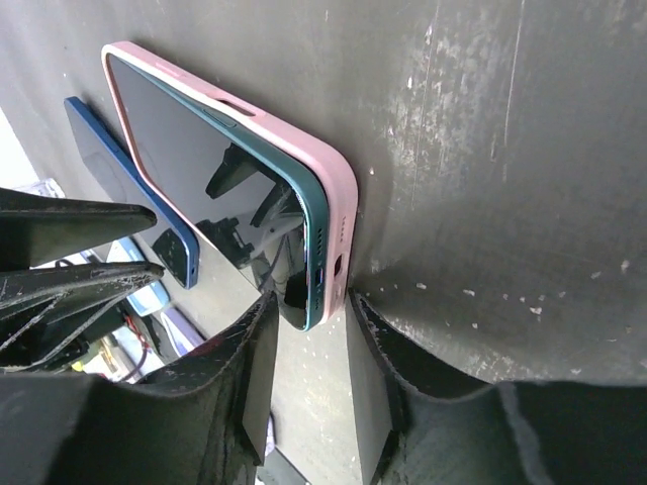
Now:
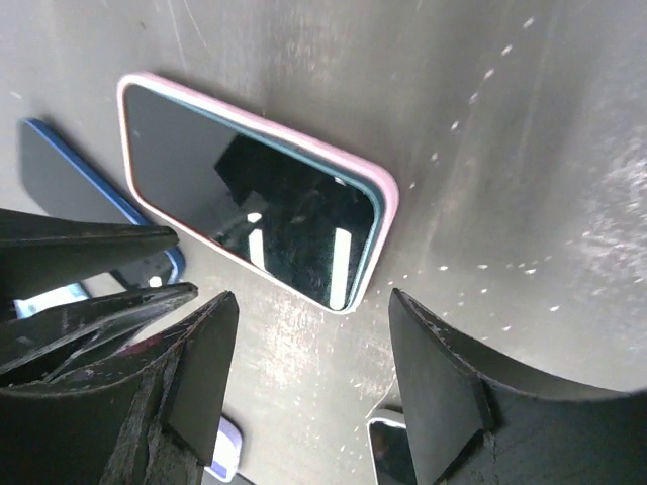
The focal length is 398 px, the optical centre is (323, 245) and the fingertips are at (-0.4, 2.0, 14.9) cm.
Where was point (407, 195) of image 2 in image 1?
[370, 186]
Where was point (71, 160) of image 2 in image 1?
[98, 135]
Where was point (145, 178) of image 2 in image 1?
[145, 156]
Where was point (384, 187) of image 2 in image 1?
[322, 174]
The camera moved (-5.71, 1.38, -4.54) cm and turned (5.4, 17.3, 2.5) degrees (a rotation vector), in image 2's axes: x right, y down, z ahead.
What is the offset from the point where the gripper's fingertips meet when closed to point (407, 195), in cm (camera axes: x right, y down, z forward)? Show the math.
Same point in image 1: (370, 186)
Lens distortion: small
Corrected for the turn = (370, 186) rotated by (-5.4, -17.3, -2.5) degrees = (247, 224)
Disparity in x = 247 - 407 = -160 px
Pixels from centre = 247 - 323 = -76 px
Depth = (focal length × move right - pixels from centre × move ahead) / disparity = (398 × (-5.71) - (-76) × (-4.54)) / (-160) = (-2272.58 - 345.04) / (-160) = -2617.62 / (-160) = 16.4 cm
Right of the camera = (x - centre x) × depth / focal length = (407 - 323) × 16.4 / 398 = 3.5 cm
Down from the camera = (y - centre y) × depth / focal length = (195 - 245) × 16.4 / 398 = -2.1 cm
Offset = (right, down, depth) - fingertips = (3.5, -2.1, 16.4) - (-0.4, 2.0, 14.9) = (3.9, -4.1, 1.5) cm
Between the fingers? no
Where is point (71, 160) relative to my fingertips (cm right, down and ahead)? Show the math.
Same point in image 1: (98, 135)
Lens distortion: small
Corrected for the turn = (98, 135) rotated by (-5.4, -17.3, -2.5) degrees = (-97, 166)
Disparity in x = -97 - 71 = -168 px
Pixels from centre = -97 - 323 = -420 px
Depth = (focal length × move right - pixels from centre × move ahead) / disparity = (398 × (-5.71) - (-420) × (-4.54)) / (-168) = (-2272.58 - 1906.8) / (-168) = -4179.38 / (-168) = 24.9 cm
Right of the camera ≈ -16.0 cm
Down from the camera ≈ -5.4 cm
Offset = (right, down, depth) - fingertips = (-16.0, -5.4, 24.9) - (-0.4, 2.0, 14.9) = (-15.6, -7.4, 10.0) cm
Between the fingers? no
